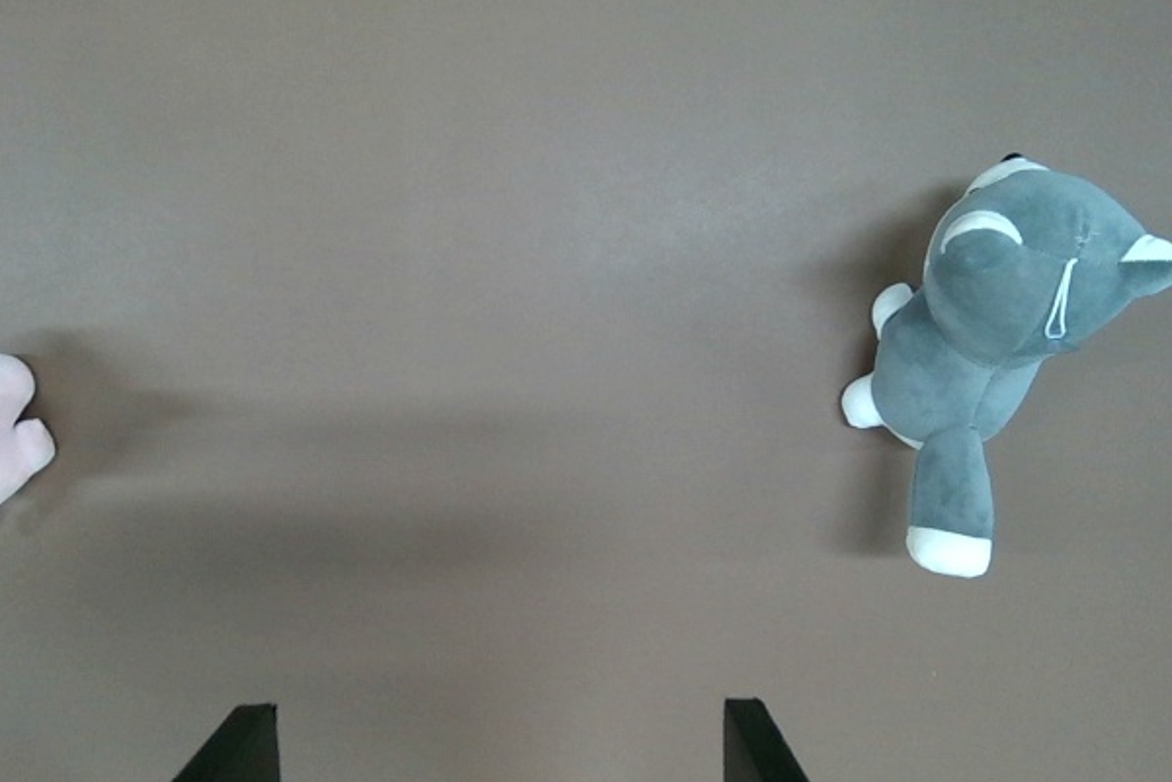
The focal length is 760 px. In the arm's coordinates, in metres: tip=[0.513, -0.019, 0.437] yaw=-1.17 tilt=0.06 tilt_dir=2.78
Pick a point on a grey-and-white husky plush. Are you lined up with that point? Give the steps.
Grey-and-white husky plush: at (997, 339)
Spot straight below the gripper: (556, 421)
Error right in the picture ≈ 0.274 m
Error up in the picture ≈ 0.067 m
Picture right, in the arm's axes = (cos(yaw), sin(yaw)) = (cos(-1.17), sin(-1.17)) = (0.390, -0.921)
Picture up, in the arm's axes = (-sin(yaw), cos(yaw)) = (0.921, 0.390)
Move = error right × picture right + error up × picture up = 0.274 × (0.390, -0.921) + 0.067 × (0.921, 0.390) = (0.169, -0.226) m
New position = tip + move = (0.513, -0.019) + (0.169, -0.226) = (0.682, -0.245) m
Length of the move = √(0.169² + (-0.226)²) = 0.282 m
Lined up (within 0.02 m)? 0.282 ≥ 0.02, so no
